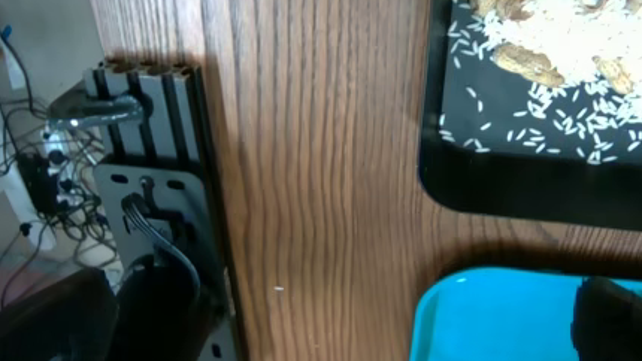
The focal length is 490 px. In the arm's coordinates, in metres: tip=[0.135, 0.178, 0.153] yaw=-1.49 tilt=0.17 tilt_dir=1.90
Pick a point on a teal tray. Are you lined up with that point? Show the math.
Teal tray: pixel (494, 312)
Going straight down, the gripper lands at: (399, 38)
Gap right in the picture ≈ 0.073 m
Gap up in the picture ≈ -0.176 m
Picture right, in the arm's axes = (cos(yaw), sin(yaw)) = (cos(-1.49), sin(-1.49)) = (0.081, -0.997)
Picture up, in the arm's axes = (-sin(yaw), cos(yaw)) = (0.997, 0.081)
Move = gap right × picture right + gap up × picture up = 0.073 × (0.081, -0.997) + (-0.176) × (0.997, 0.081) = (-0.170, -0.087) m
Goal = tip + move = (0.135, 0.178) + (-0.170, -0.087) = (-0.035, 0.091) m
Distance to move = √((-0.170)² + (-0.087)²) = 0.191 m
Lined up (within 0.02 m)? 0.191 ≥ 0.02, so no
